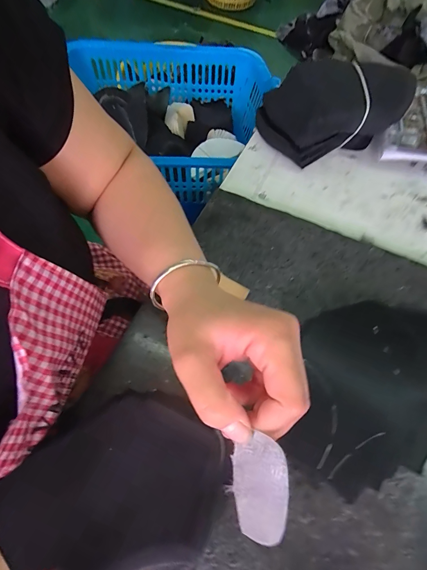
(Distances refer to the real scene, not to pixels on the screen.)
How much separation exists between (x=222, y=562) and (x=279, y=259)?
31.6 cm

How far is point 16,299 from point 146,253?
0.112 meters

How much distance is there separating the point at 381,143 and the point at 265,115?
0.190 metres

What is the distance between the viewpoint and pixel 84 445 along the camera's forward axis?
254 mm

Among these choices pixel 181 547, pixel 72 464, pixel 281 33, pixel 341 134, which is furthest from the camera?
pixel 281 33

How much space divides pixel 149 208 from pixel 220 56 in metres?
0.729

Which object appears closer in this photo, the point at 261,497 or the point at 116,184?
the point at 261,497

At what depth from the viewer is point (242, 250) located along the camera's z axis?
0.393 metres

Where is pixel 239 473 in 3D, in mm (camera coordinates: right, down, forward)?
(16, 112, 173)

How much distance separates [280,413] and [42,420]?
0.190 metres

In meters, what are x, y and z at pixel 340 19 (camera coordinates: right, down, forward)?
(0.698, -1.454, 1.705)

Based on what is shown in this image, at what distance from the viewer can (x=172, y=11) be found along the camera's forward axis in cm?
223.3

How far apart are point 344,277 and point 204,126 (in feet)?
2.112

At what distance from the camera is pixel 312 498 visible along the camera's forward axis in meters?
0.275

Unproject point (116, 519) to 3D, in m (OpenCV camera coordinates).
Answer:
(-0.074, 0.179, 0.223)

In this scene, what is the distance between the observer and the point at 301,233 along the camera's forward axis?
41.0cm

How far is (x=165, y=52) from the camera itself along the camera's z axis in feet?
2.640

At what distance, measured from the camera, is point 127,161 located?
0.305m

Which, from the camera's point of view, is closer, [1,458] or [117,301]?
[1,458]

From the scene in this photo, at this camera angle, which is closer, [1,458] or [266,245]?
[1,458]

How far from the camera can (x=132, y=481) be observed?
235 mm

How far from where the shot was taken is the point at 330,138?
1.448 ft

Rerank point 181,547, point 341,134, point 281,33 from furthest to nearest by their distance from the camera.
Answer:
point 281,33 → point 341,134 → point 181,547
